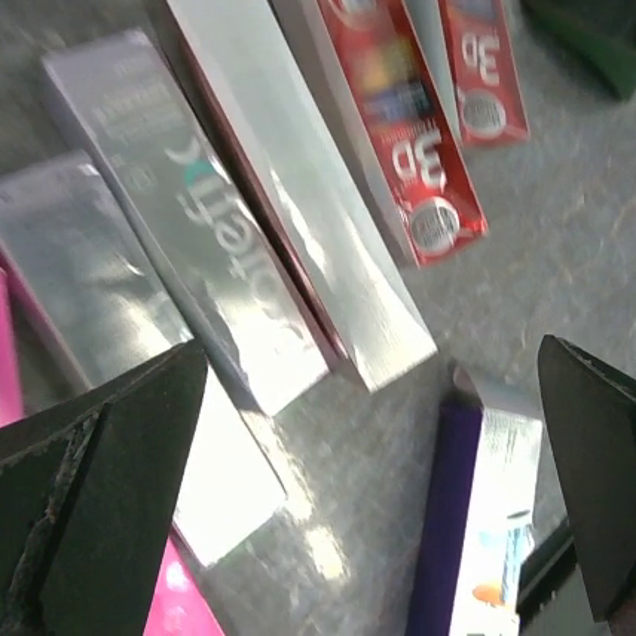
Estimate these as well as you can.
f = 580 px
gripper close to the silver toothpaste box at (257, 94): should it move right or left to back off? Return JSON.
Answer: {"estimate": "right"}
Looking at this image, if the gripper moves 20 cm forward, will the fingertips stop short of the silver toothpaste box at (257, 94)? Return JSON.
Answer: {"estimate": false}
